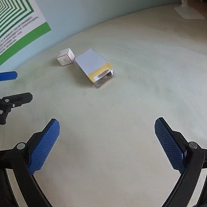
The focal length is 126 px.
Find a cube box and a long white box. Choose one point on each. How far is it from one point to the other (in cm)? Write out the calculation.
Cube box: pixel (65, 57), depth: about 38.2 cm
Long white box: pixel (94, 67), depth: about 29.8 cm
Offset in the image plane: about 11.2 cm
Depth offset = 38.2 - 29.8 = 8.4 cm
Distance = sqrt(offset in the image plane^2 + depth offset^2) = sqrt(11.2^2 + 8.4^2) = 14.0 cm
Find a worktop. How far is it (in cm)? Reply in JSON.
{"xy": [167, 85], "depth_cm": 24.8}
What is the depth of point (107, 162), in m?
0.193
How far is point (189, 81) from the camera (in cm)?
23.4
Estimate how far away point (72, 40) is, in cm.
51.8
